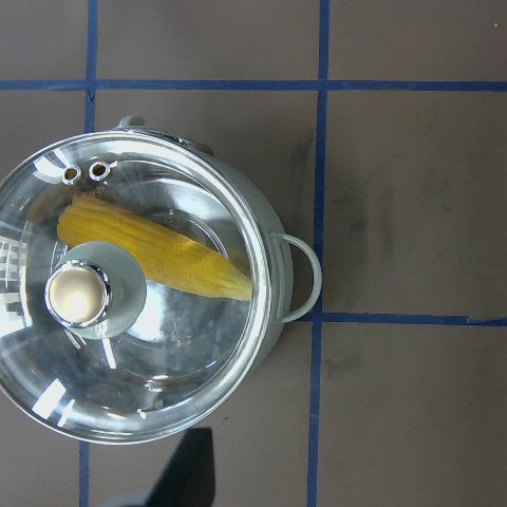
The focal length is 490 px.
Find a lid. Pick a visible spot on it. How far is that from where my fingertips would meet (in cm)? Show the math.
Where the fingertips would meet: pixel (359, 433), depth: about 16.0 cm
Lid: pixel (126, 287), depth: about 33.3 cm
Forward = object depth - fingertip depth = 33.3 - 16.0 = 17.3 cm
Right of the fingertips: about -14.7 cm
Down from the fingertips: about -3.4 cm
Straight-line distance = sqrt(forward^2 + right^2 + down^2) = sqrt(17.3^2 + (-14.7)^2 + (-3.4)^2) = 23.0 cm
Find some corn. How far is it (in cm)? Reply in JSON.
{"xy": [175, 261], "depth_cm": 41.4}
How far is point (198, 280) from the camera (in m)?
0.417
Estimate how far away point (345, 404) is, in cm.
50.3
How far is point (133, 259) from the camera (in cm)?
34.3
